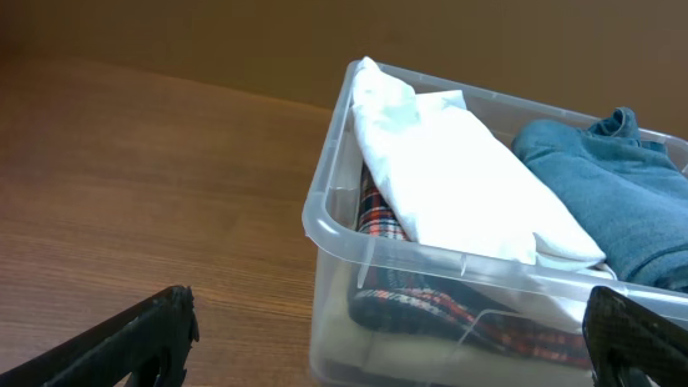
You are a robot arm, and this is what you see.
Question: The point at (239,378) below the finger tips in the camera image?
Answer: Yes

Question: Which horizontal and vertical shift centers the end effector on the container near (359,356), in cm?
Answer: Left 1.8 cm, then down 12.3 cm

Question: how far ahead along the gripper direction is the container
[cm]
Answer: 8.4 cm

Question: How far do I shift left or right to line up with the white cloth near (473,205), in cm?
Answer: Right 4.9 cm

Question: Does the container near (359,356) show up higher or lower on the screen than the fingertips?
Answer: Lower

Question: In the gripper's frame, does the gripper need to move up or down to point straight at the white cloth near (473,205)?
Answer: Down

